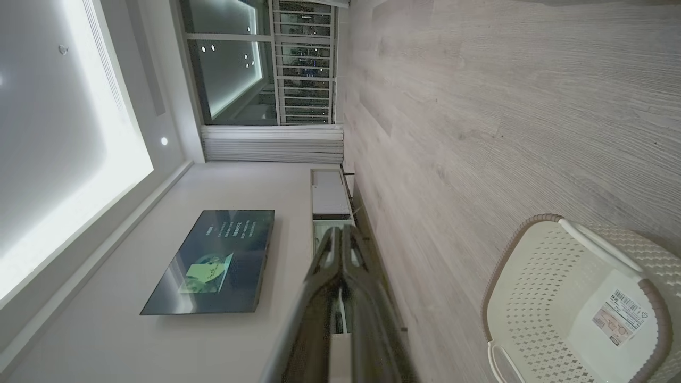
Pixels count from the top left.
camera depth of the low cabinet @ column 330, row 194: 248 centimeters.
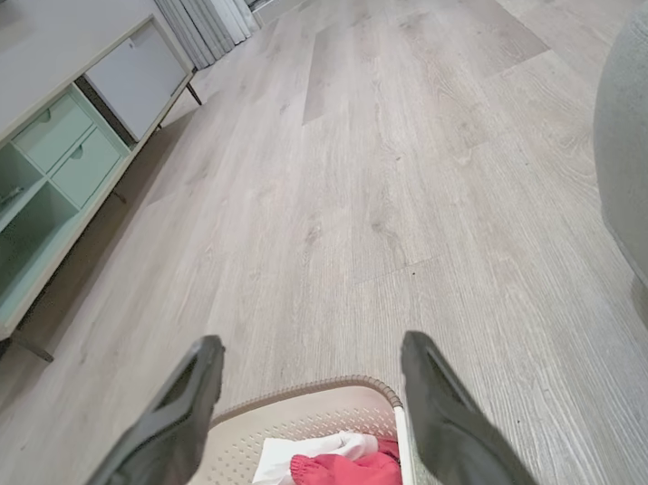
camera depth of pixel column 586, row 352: 57 centimeters.
